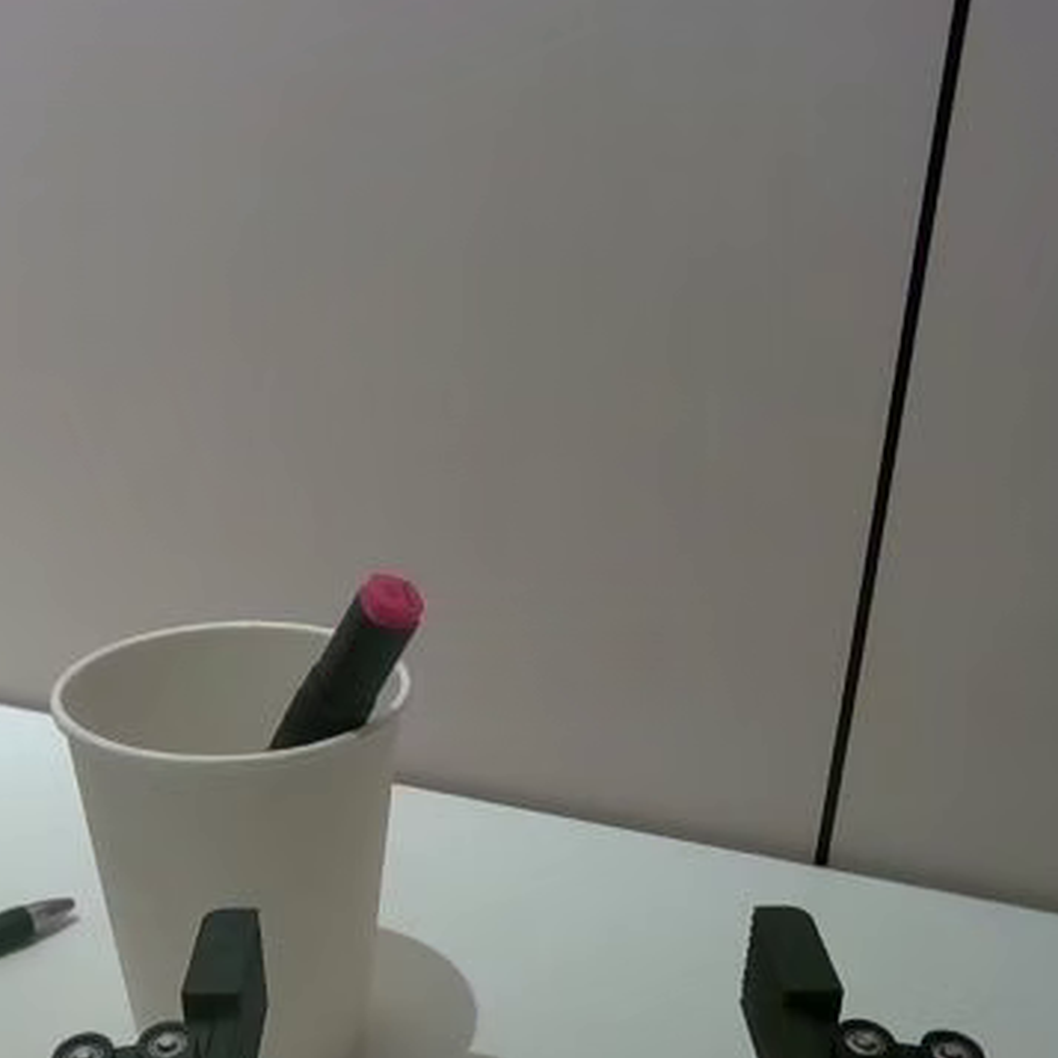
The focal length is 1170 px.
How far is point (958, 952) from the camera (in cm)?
38.2
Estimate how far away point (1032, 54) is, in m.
0.320
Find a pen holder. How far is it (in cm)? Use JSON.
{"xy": [205, 819], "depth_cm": 26.2}
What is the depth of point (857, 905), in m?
0.406
